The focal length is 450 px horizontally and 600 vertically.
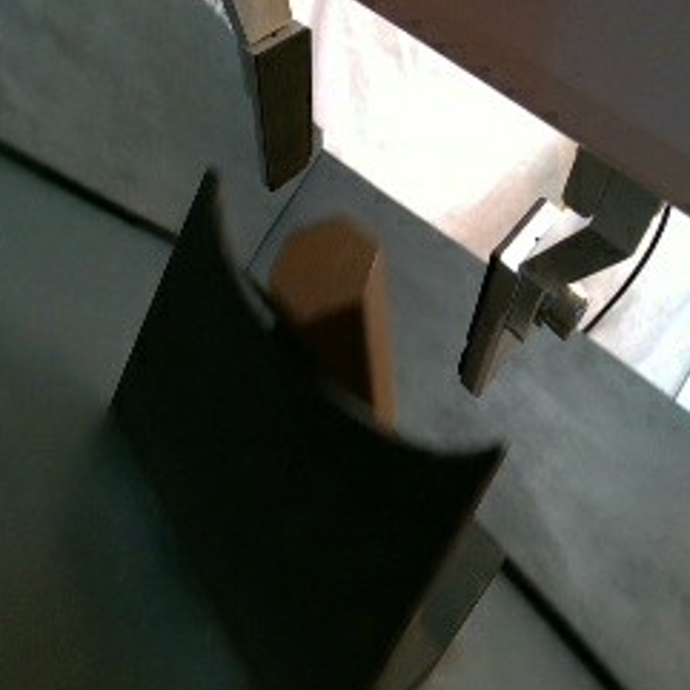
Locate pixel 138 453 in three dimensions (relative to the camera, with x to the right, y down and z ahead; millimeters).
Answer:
(-71, 28, 153)

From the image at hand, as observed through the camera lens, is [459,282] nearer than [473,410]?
No

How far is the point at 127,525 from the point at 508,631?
19.5 centimetres

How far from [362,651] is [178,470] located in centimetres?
7.2

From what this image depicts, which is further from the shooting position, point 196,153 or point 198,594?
point 196,153

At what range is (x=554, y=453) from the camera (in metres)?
0.338

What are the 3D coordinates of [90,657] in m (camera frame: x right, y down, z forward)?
(-0.054, 0.050, 0.094)

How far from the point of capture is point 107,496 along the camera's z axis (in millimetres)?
130

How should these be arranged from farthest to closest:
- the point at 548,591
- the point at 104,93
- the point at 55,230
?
1. the point at 104,93
2. the point at 548,591
3. the point at 55,230

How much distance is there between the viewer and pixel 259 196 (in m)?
0.486

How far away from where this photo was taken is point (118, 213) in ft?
1.138

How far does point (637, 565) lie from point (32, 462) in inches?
13.19

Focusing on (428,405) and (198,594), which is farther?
(428,405)

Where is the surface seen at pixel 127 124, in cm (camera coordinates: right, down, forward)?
(-17.5, -13.3, 35.7)

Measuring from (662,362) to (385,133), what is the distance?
16.70 inches

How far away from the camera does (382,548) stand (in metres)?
0.103

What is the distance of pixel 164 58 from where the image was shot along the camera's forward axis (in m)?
0.396

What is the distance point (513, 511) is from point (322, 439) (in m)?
0.242

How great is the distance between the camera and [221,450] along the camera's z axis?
0.437ft

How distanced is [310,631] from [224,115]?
1.400 feet

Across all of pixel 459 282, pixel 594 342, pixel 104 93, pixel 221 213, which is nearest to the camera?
pixel 221 213

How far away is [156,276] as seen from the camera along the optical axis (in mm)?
302

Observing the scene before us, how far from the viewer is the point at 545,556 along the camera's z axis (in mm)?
294
